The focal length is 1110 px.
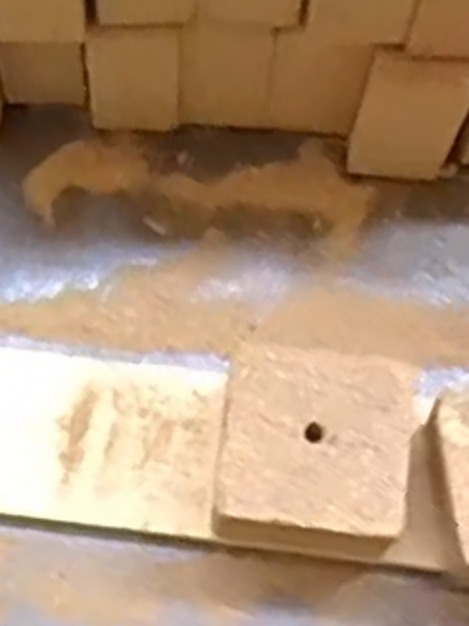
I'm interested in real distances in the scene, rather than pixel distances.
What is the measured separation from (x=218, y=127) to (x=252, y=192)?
4.8cm

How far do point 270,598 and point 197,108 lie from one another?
28.0cm

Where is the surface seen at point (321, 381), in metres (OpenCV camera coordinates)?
(0.042, 0.034, 0.545)

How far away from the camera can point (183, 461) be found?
57.6 centimetres

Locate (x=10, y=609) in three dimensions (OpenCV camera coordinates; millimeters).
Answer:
(-114, 152, 549)

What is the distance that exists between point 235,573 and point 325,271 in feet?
0.59

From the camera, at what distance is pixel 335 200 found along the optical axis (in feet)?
2.12

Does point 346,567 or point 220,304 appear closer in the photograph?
point 346,567

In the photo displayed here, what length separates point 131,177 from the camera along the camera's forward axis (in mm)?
645

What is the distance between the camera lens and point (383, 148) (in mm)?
648

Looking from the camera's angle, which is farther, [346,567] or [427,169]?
[427,169]

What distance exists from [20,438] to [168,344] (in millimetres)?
98

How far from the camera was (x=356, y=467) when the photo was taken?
52.7cm

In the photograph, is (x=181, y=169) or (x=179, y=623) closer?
(x=179, y=623)

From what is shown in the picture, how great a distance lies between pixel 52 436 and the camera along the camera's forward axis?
0.58 meters

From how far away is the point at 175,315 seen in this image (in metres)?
0.62

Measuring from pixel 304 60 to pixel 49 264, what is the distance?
0.589 ft

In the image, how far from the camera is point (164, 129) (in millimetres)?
658

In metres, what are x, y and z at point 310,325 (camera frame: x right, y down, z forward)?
(0.042, 0.007, 0.619)

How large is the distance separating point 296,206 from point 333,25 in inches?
4.34

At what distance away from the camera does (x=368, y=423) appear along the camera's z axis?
0.54 m
